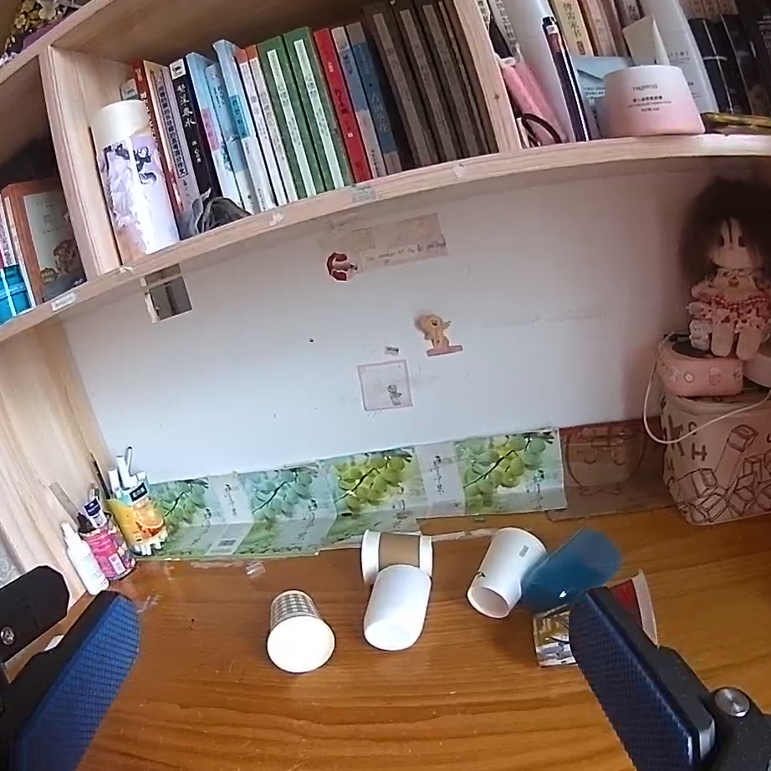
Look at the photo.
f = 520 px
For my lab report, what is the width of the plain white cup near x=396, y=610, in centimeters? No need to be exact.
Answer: Roughly 6 centimeters
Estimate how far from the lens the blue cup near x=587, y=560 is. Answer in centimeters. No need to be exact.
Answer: Roughly 49 centimeters
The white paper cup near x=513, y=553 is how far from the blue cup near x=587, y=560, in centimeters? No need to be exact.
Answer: Roughly 8 centimeters
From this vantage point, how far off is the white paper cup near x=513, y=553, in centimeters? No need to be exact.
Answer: Roughly 53 centimeters
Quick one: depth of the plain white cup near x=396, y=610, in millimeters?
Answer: Roughly 510 millimeters
